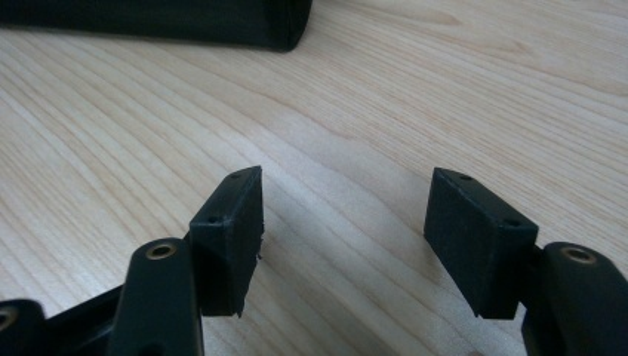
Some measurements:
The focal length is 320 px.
Input: Give me the depth of the spot at pixel (74, 205).
a) 57 mm
b) 119 mm
Output: b
Input: is the spot at pixel (295, 114) nearer to camera compared to the spot at pixel (464, 287)
a) No
b) Yes
Output: a
Input: Would the spot at pixel (187, 246) be more than 90 mm from the camera in this shot?
a) No
b) Yes
Output: a
Input: Which is nearer in depth, the spot at pixel (608, 46) or the spot at pixel (325, 337)?
a) the spot at pixel (608, 46)
b) the spot at pixel (325, 337)
Output: b
Input: I want to know how far the spot at pixel (403, 273) is from the camera.
a) 70 mm
b) 103 mm
Output: b
